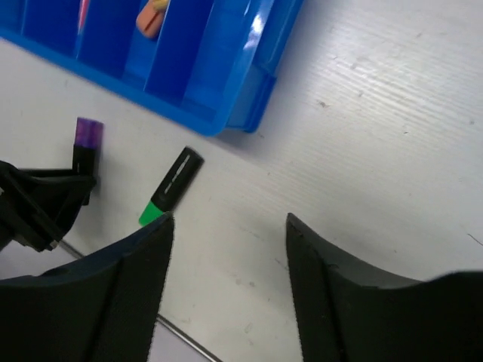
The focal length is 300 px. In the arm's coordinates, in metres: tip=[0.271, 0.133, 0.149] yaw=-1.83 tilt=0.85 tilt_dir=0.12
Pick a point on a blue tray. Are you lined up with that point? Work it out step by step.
Blue tray: pixel (205, 75)
Where the gripper would land if it went straight down: (291, 188)
Gap right in the picture ≈ -0.085 m
Gap up in the picture ≈ 0.106 m
Picture right, in the arm's axes = (cos(yaw), sin(yaw)) = (cos(-1.83), sin(-1.83)) = (-0.256, -0.967)
Picture up, in the arm's axes = (-sin(yaw), cos(yaw)) = (0.967, -0.256)
Move = gap right * picture right + gap up * picture up = -0.085 * (-0.256, -0.967) + 0.106 * (0.967, -0.256) = (0.124, 0.055) m
New position = tip + move = (0.271, 0.133) + (0.124, 0.055) = (0.395, 0.188) m
Distance to move = sqrt(0.124^2 + 0.055^2) = 0.136 m
Lined up (within 0.02 m)? 0.136 >= 0.02, so no
